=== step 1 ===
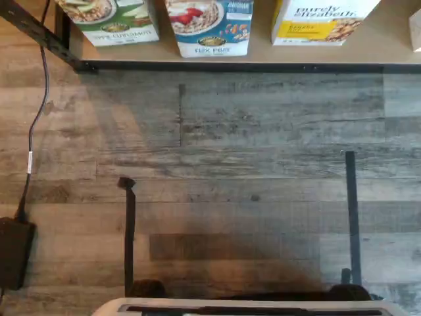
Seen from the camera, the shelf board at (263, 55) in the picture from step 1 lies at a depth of 76cm.
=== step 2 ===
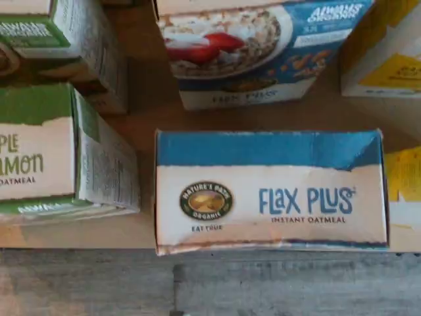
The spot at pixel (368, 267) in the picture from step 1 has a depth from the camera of 81cm.
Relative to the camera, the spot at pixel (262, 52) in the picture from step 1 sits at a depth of 76cm.
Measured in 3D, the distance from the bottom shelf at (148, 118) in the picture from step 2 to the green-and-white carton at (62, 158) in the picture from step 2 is 22cm.
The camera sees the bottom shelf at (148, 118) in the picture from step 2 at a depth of 42cm.
